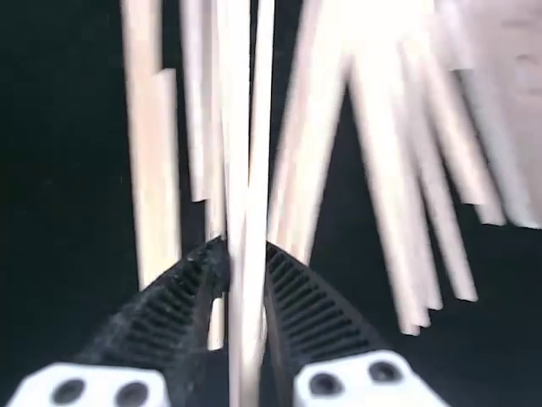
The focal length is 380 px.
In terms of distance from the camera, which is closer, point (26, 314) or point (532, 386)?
point (26, 314)

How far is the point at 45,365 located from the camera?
0.179m

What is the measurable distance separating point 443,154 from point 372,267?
2.74 inches

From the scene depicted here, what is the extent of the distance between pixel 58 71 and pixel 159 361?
5.33 inches

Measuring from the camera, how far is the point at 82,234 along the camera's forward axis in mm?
175

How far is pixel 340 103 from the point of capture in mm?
187

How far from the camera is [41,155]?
0.548ft

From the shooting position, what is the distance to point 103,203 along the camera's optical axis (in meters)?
0.174

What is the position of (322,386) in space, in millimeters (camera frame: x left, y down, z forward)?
(-11, 38, 79)

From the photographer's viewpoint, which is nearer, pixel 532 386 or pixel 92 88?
pixel 92 88

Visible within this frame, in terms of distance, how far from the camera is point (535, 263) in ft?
0.731

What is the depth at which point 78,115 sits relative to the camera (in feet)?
0.549

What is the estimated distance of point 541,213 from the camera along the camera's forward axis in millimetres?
206

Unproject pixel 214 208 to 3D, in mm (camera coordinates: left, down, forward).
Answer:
(25, 5, 183)

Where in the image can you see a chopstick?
(236,331)

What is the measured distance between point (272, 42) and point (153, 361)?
0.464 feet

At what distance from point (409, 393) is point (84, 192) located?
0.497 feet
